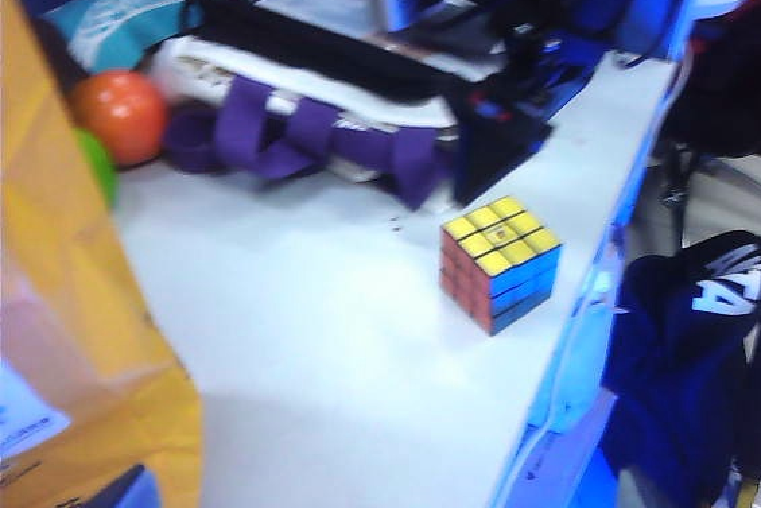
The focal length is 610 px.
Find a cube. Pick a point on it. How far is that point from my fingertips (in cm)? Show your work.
Where the fingertips would meet: pixel (382, 474), depth ≈ 9.5 cm
Cube: pixel (501, 255), depth ≈ 38.0 cm
Ahead = object depth - fingertip depth = 38.0 - 9.5 = 28.5 cm
Right of the fingertips ≈ 4.6 cm
Down from the fingertips ≈ -2.2 cm
Distance = √(ahead² + right² + down²) = √(28.5² + 4.6² + (-2.2)²) = 29.0 cm
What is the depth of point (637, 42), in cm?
68.6
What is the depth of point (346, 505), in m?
0.33
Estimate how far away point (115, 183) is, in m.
0.48
